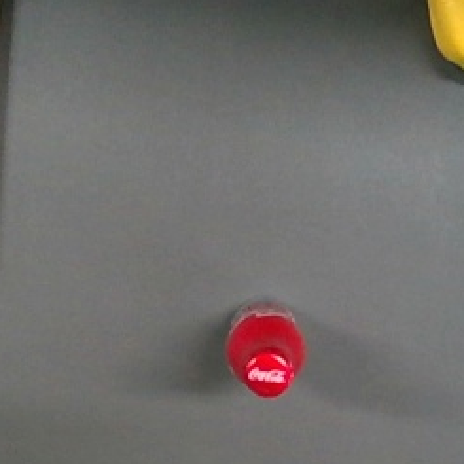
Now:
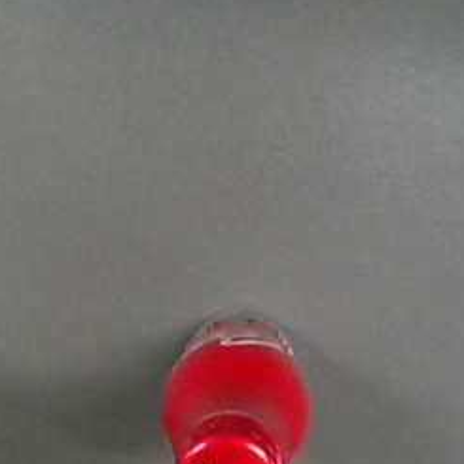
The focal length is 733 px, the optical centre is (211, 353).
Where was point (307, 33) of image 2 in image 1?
[290, 128]
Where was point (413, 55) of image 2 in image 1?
[355, 137]
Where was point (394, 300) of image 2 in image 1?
[354, 285]
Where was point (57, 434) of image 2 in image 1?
[153, 382]
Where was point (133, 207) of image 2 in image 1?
[191, 240]
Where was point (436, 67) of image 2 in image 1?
[369, 143]
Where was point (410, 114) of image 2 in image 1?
[355, 173]
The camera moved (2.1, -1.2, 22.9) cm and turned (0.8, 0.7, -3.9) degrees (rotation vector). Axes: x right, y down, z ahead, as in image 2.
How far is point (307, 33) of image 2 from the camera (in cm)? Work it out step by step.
Same point in image 1: (290, 128)
Lens distortion: small
Corrected for the turn = (290, 128) rotated by (-0.8, -0.7, 3.9) degrees = (295, 145)
Disparity in y = 145 − 33 = 112 px
Pixels from centre = 145 − 353 = -208 px
Depth = (focal length × move down − pixels from centre × move ahead) ÷ disparity = (733 × (-1.2) − (-208) × 22.9) ÷ 112 = (-879.6 − (-4763.2)) ÷ 112 = 3883.6 ÷ 112 = 34.7 cm
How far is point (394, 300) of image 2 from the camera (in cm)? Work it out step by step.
Same point in image 1: (354, 285)
Lens distortion: small
Corrected for the turn = (354, 285) rotated by (-0.8, -0.7, 3.9) degrees = (349, 305)
Disparity in x = 349 − 394 = -45 px
Pixels from centre = 349 − 211 = 138 px
Depth = (focal length × move right − pixels from centre × move ahead) ÷ disparity = (733 × 2.1 − 138 × 22.9) ÷ (-45) = (1539.3 − 3160.2) ÷ (-45) = -1620.9 ÷ (-45) = 36.0 cm
